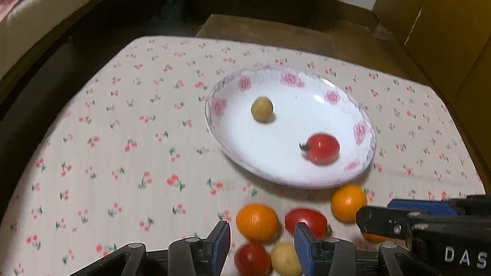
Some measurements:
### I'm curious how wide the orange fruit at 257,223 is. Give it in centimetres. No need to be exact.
3 centimeters

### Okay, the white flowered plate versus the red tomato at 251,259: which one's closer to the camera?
the red tomato

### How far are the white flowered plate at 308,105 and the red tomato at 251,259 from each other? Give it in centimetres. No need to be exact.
22 centimeters

